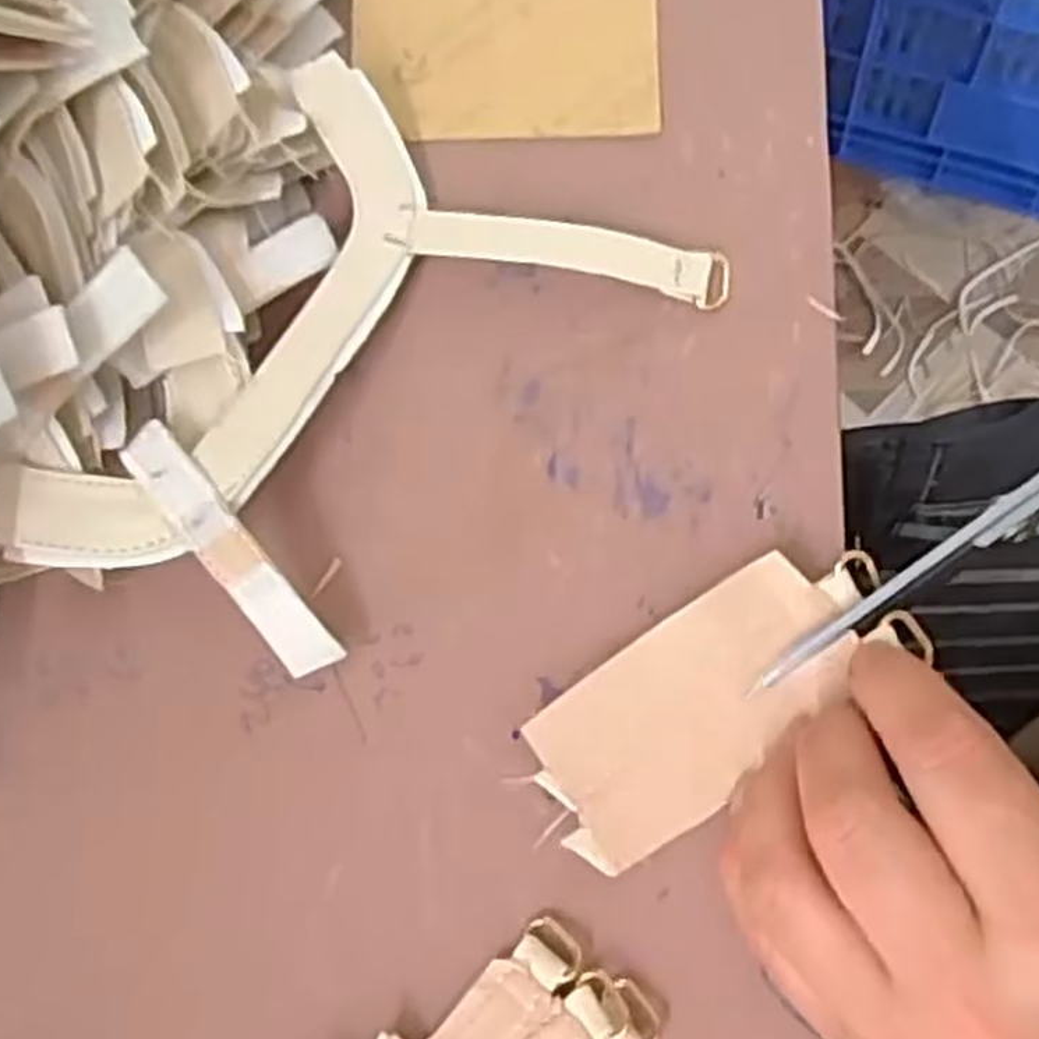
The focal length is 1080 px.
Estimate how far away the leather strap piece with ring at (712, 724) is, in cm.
26.4
